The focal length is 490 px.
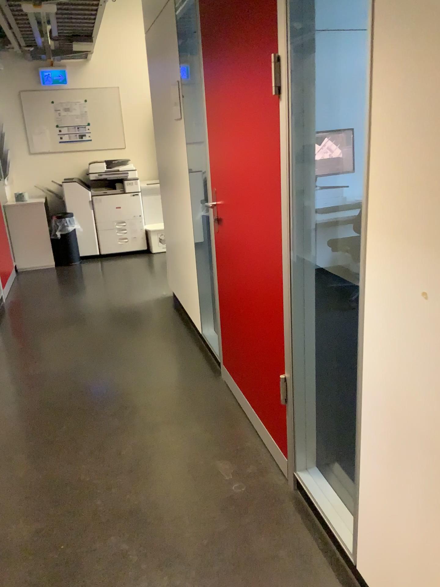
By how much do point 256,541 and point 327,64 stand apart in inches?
64.0

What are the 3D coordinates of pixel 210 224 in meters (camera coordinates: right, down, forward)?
(-0.05, -0.35, 2.69)

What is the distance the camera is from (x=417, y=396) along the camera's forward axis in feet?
3.54

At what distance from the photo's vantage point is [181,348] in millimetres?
3314

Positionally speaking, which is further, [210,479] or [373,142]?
[210,479]

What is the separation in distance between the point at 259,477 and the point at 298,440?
11.7 inches

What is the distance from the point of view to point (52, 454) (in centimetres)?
228

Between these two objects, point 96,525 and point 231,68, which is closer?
point 96,525

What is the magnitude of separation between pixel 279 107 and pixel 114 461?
1.66 m

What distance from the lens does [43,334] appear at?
367 centimetres

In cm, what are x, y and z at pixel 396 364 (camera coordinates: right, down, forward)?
(42, 18, 114)

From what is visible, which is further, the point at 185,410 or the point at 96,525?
the point at 185,410

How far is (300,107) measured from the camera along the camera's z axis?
4.99 ft

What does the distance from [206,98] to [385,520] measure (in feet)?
6.21

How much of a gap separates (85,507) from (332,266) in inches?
53.5

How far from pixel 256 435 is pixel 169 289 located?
2305 mm

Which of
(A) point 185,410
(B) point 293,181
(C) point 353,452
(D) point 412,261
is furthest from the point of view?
(A) point 185,410

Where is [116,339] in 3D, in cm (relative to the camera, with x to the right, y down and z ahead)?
(-74, 38, 352)

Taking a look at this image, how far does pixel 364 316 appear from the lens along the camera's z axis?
126cm

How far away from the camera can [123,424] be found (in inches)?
98.0

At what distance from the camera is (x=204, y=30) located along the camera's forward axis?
221 cm

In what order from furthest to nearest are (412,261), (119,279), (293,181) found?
(119,279) → (293,181) → (412,261)

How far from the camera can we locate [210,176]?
8.16 feet
